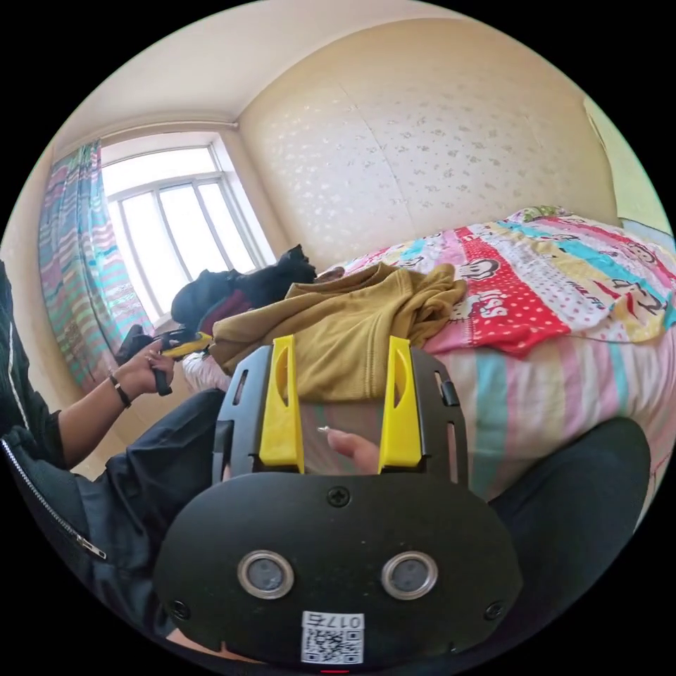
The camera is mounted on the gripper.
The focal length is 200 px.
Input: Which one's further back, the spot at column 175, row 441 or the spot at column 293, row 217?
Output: The spot at column 293, row 217.
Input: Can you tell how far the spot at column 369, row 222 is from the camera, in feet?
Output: 5.7 feet.
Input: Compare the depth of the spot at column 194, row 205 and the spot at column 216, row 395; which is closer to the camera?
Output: The spot at column 216, row 395.
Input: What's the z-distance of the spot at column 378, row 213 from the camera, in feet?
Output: 5.3 feet.
